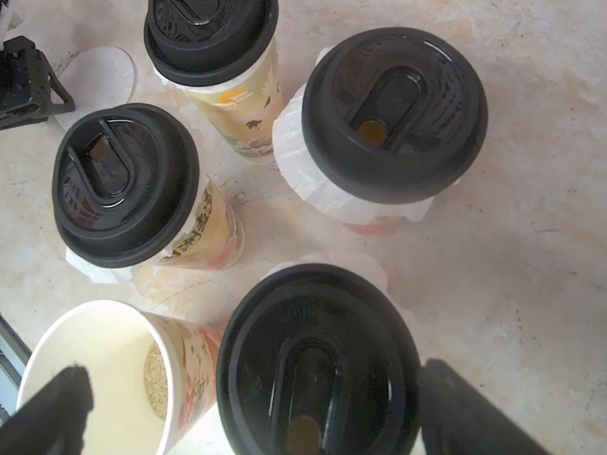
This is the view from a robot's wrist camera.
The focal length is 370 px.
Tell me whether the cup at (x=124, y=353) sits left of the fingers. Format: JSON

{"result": true}

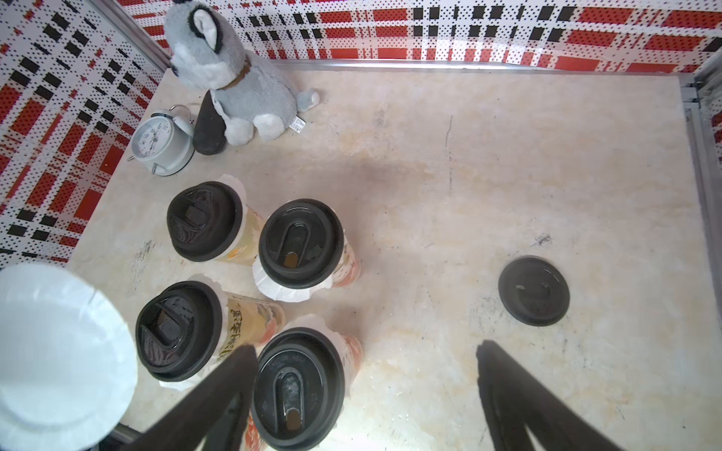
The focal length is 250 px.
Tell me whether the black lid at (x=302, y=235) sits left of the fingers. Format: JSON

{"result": true}

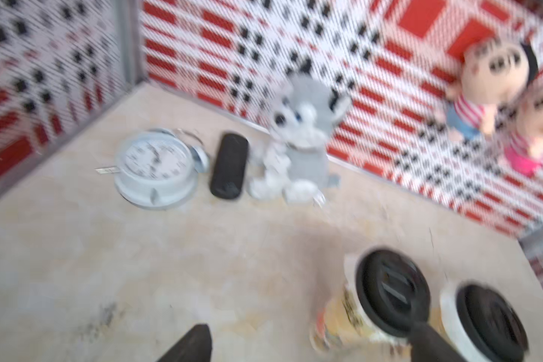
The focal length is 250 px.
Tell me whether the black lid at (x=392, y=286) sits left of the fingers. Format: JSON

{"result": false}

